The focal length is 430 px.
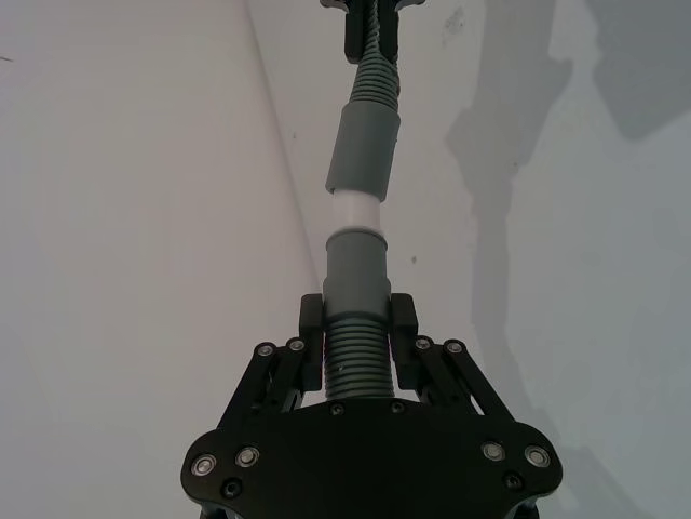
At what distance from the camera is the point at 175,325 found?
18.49 inches

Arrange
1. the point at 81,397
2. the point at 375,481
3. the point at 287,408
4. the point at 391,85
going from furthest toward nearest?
1. the point at 81,397
2. the point at 391,85
3. the point at 287,408
4. the point at 375,481

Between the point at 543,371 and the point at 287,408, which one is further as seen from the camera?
the point at 543,371

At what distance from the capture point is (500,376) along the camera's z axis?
252mm

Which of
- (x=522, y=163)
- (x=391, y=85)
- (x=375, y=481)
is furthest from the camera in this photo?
(x=522, y=163)

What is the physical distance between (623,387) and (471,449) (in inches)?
5.59

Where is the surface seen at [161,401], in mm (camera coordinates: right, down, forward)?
(-185, 142, 428)

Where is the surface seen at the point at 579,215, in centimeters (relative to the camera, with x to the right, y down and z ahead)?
(12.1, -2.4, 21.7)

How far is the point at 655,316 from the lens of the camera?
188mm

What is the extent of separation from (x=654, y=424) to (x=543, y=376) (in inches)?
2.10

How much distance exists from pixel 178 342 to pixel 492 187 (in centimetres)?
36.3

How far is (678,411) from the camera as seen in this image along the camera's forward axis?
17.9 cm

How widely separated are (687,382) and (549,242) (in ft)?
0.289

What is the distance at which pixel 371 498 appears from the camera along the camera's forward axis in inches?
3.31

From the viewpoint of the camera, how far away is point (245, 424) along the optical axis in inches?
4.13

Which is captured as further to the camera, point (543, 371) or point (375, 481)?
point (543, 371)

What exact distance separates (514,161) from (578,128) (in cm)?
4.1

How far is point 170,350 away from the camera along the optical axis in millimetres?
453

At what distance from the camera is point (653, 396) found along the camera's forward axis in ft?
0.610

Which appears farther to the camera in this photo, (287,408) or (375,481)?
(287,408)

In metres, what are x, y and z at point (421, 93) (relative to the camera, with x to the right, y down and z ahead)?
(0.059, -0.128, 0.323)

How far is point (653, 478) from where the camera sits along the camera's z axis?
0.183m

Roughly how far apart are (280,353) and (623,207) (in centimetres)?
17.4
